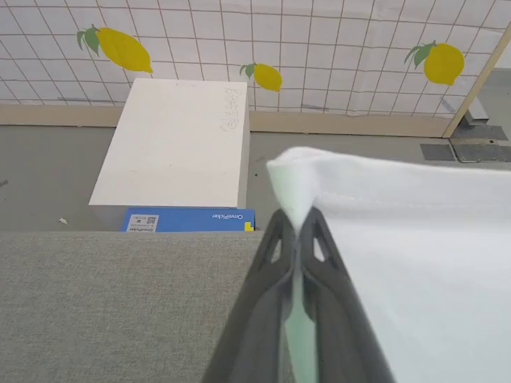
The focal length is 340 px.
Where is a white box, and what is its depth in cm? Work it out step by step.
Location: (175, 165)
Endpoints: (107, 153), (247, 158)
Span in pixels = sqrt((247 - 107)^2 + (158 - 153)^2) = 140 px
Real span: about 23.7 cm
Depth = focal length * real span / span in pixels = 340 * 23.7 / 140 = 57.6 cm
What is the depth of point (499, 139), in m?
0.834
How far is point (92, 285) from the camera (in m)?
0.235
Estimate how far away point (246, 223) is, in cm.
51.7
